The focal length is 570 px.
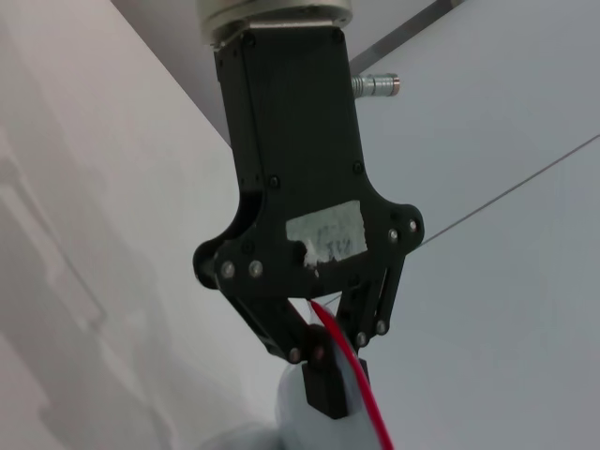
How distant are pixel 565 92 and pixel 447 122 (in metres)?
0.139

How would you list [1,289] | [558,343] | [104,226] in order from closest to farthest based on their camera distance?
[1,289]
[104,226]
[558,343]

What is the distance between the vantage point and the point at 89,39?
0.474 metres

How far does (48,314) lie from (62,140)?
0.451 feet

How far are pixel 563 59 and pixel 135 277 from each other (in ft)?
1.974

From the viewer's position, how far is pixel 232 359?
373 mm

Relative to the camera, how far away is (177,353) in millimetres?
317

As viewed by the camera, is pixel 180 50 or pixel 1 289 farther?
pixel 180 50

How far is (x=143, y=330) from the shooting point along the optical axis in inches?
11.87

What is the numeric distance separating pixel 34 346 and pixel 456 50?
690 mm

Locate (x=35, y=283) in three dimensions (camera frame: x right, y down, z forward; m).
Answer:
(-0.118, 0.025, 0.249)

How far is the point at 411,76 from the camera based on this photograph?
0.790 metres

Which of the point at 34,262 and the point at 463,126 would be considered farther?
the point at 463,126

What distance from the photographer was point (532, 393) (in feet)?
1.862

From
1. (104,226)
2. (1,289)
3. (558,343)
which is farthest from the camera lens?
(558,343)

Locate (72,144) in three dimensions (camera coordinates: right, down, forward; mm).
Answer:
(-143, -50, 350)

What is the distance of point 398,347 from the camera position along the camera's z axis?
2.102 feet

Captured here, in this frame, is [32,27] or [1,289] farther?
[32,27]

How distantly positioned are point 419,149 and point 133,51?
36.7 centimetres

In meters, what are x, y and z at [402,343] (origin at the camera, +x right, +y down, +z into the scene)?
(0.108, 0.132, 0.641)

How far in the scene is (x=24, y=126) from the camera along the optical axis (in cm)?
31.6

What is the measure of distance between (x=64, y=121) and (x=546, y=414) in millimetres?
497

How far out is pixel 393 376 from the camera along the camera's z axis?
2.061 ft
